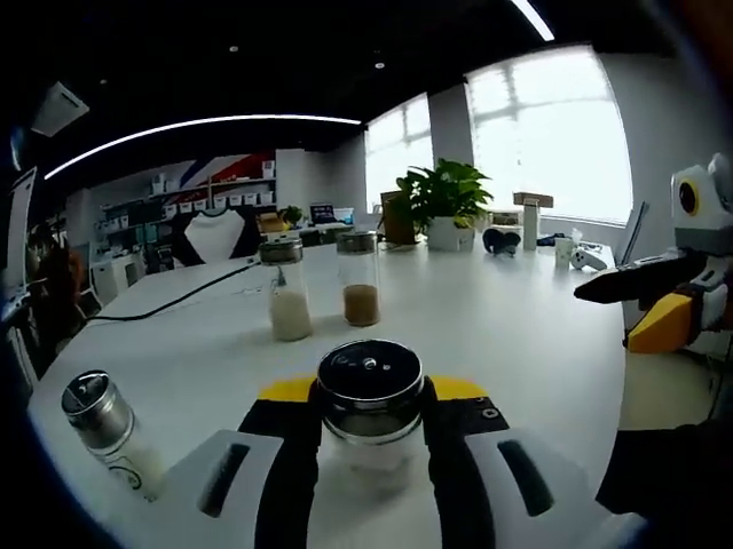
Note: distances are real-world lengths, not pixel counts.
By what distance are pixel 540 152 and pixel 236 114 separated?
3.852m

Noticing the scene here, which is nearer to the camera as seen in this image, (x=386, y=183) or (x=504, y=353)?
(x=504, y=353)

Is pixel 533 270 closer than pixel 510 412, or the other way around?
pixel 510 412

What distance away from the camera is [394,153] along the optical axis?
3.434 m

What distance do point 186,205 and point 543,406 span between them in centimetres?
534.4

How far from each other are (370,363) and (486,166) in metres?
2.716

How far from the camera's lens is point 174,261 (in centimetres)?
81.4

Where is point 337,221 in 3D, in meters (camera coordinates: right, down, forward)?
(-0.531, -0.733, 3.404)

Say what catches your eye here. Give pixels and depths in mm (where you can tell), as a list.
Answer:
- white round table (504, 332): 270 mm
- small metal-capped shaker (105, 426)
- dark perforated metal cap (369, 403): 79 mm

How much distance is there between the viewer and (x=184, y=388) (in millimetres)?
165

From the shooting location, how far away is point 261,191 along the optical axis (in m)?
4.334

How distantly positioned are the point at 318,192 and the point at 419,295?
16.683ft

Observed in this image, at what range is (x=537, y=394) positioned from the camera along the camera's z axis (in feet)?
0.507

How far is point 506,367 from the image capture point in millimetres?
201

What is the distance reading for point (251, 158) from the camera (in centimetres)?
417.5

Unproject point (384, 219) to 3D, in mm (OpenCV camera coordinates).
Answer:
(49, -254, 1134)

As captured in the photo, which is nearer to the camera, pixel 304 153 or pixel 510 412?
pixel 510 412

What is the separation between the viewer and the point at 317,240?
139.99 inches
